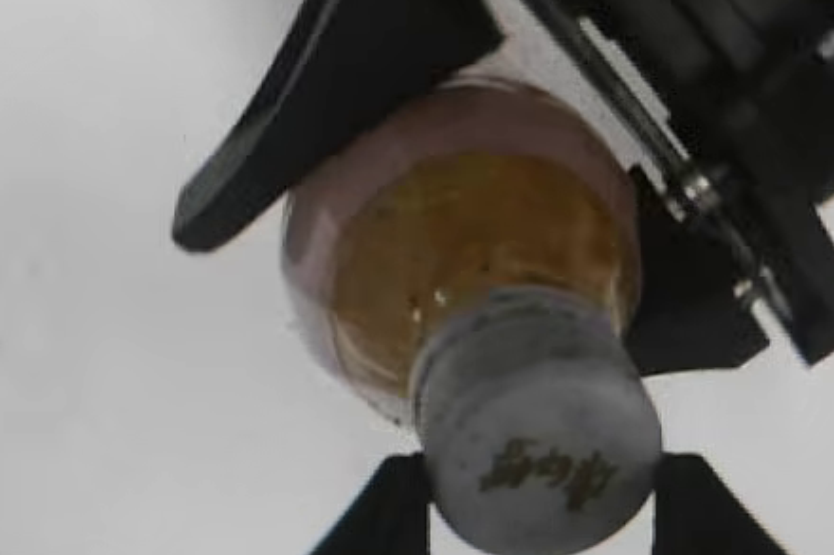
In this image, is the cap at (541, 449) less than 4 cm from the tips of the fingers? Yes
